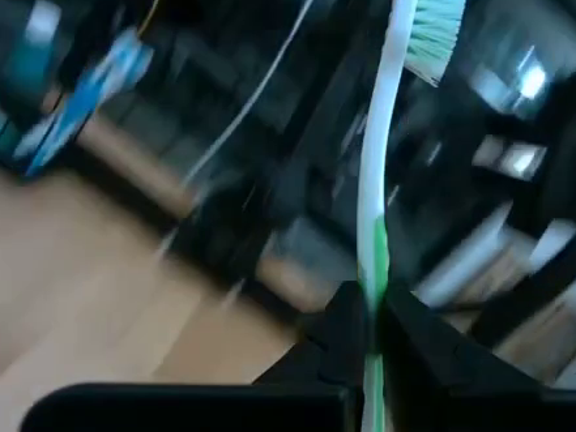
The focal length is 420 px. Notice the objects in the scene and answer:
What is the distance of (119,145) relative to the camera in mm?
634

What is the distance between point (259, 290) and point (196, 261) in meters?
0.093

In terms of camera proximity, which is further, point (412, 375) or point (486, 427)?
point (412, 375)

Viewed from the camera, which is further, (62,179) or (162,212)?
(162,212)

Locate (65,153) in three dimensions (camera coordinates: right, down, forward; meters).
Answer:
(-0.279, -0.079, 0.563)

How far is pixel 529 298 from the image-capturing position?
526 millimetres

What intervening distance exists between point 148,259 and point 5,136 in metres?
0.194

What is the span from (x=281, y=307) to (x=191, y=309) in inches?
5.45

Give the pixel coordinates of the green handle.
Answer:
(374, 236)

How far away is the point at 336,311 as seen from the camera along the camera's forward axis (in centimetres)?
8.5

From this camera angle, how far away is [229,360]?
1.550ft

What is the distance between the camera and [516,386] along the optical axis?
0.174ft

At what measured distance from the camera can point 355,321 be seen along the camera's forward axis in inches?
3.11

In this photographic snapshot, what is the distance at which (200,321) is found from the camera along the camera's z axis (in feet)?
1.618

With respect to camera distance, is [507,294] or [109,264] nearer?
[109,264]

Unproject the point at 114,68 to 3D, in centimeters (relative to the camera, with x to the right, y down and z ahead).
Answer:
(-19.4, -16.6, 49.9)

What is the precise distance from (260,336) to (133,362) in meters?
0.184

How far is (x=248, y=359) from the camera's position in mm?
494
